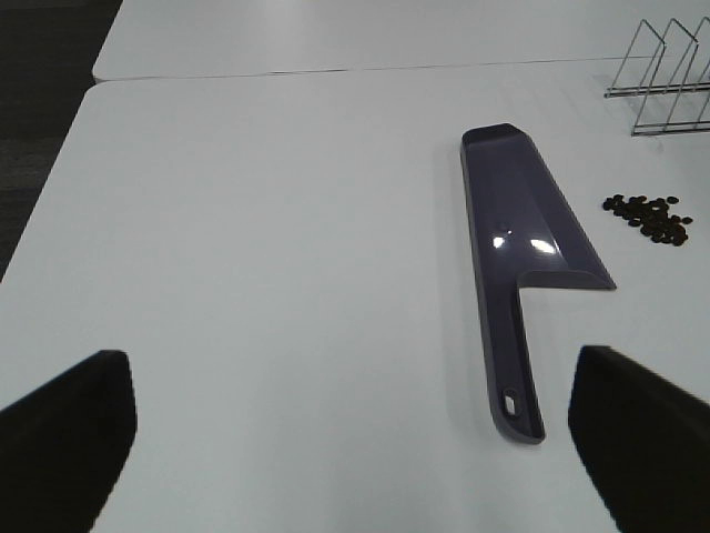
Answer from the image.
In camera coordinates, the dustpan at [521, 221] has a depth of 498 millimeters.
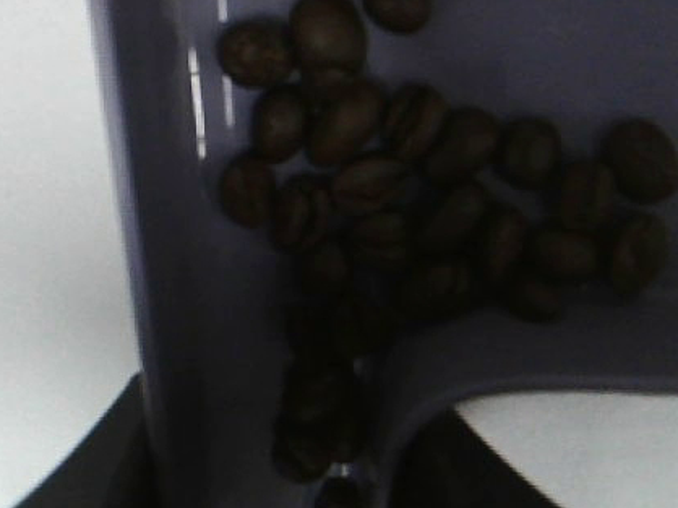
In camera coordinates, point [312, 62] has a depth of 111 millimeters.
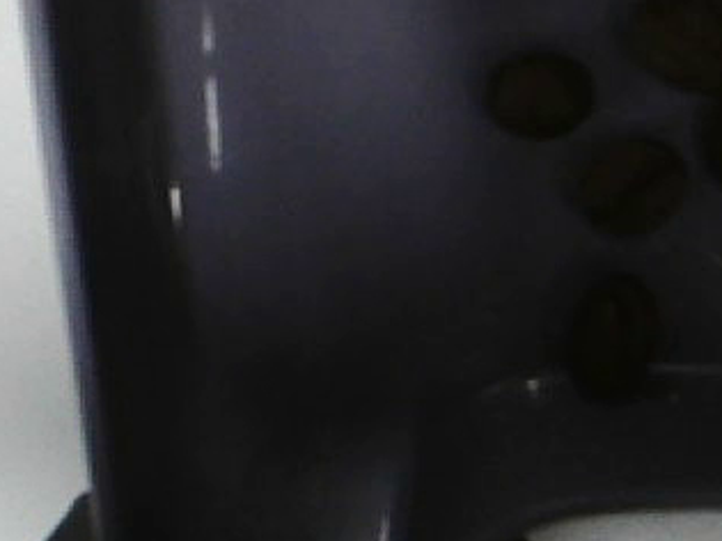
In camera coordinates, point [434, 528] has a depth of 118 millimeters.
